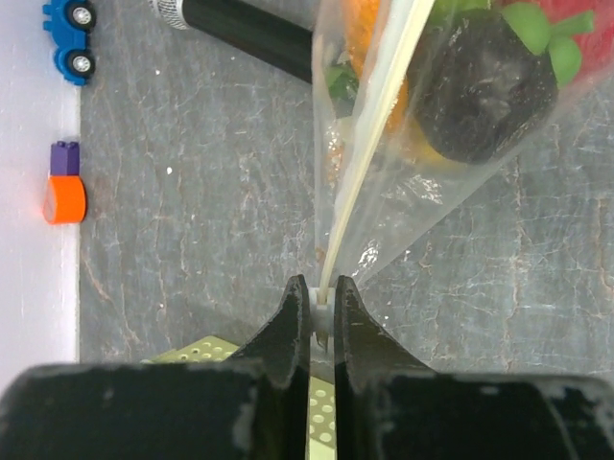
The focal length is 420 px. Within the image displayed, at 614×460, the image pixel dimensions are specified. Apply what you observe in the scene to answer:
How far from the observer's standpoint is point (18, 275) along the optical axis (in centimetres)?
52.4

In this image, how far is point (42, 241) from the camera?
0.537m

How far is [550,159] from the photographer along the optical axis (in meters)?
0.263

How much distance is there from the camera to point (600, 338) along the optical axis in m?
0.266

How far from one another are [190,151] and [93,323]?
0.972 ft

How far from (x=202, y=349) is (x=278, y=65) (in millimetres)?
277

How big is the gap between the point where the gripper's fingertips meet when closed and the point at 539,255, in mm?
200

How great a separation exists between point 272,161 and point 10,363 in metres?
0.453

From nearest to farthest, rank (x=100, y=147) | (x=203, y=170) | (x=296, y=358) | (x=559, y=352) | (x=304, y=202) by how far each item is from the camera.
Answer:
1. (x=296, y=358)
2. (x=559, y=352)
3. (x=304, y=202)
4. (x=203, y=170)
5. (x=100, y=147)

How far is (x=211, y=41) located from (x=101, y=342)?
41.1 cm

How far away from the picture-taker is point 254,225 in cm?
39.7

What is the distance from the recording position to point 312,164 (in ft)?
1.167

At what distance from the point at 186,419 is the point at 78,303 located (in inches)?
24.56

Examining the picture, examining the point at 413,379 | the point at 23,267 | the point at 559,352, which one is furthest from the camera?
the point at 23,267

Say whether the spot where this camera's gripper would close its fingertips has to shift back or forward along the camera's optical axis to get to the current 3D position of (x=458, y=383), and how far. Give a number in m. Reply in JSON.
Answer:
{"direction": "back", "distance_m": 0.117}

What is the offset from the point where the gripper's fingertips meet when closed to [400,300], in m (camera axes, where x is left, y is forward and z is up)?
(-0.070, 0.186, -0.038)

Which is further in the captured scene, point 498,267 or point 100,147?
point 100,147

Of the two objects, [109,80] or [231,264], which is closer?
[231,264]

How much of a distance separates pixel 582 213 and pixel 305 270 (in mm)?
221

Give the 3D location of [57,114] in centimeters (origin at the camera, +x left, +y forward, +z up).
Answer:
(29.6, 50.7, 13.7)

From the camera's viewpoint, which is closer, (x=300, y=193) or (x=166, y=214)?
(x=300, y=193)

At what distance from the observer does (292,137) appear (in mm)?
359

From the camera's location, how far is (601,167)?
250 mm

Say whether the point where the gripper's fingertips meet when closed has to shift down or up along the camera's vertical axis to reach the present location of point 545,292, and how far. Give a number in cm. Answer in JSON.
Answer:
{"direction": "down", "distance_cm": 2.5}

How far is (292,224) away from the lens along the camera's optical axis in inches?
14.74

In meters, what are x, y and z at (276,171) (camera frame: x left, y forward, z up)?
(0.026, 0.373, 0.053)

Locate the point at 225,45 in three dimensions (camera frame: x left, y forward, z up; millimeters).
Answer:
(72, 376, 166)
